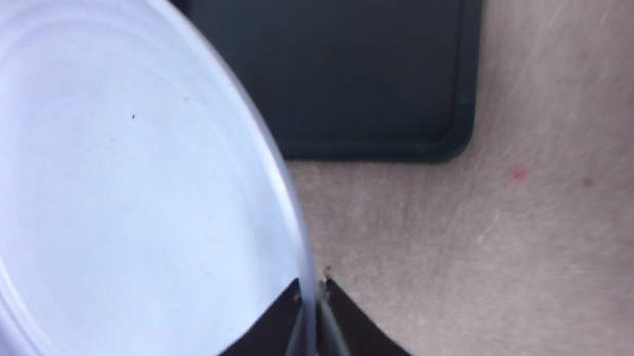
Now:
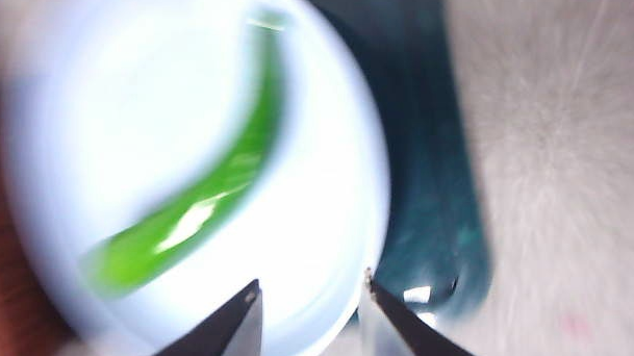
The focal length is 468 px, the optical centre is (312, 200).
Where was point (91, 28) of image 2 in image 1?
out of view
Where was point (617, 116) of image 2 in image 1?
[563, 52]
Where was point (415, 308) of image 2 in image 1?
[414, 152]
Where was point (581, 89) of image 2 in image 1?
[545, 34]
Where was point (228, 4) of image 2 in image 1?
out of view
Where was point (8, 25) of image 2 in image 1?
out of view
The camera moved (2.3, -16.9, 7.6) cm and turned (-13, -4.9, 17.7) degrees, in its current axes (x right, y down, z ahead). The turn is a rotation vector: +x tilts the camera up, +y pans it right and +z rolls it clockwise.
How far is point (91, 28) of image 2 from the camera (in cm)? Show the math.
In image 1: out of view, so can't triangulate
Depth by eye ≈ 25.6 cm
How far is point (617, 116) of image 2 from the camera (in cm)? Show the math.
In image 1: (563, 52)
Lens distortion: small
Corrected for the turn = (563, 52) rotated by (13, 4.9, -17.7) degrees = (567, -180)
Disparity in y = -180 - 116 = -296 px
Pixels from centre = -180 - 200 = -380 px
Depth = (focal length * move down - pixels from centre * move ahead) / disparity = (468 * (-16.9) - (-380) * 7.6) / (-296) = (-7909.2 - (-2888)) / (-296) = -5021.2 / (-296) = 17.0 cm
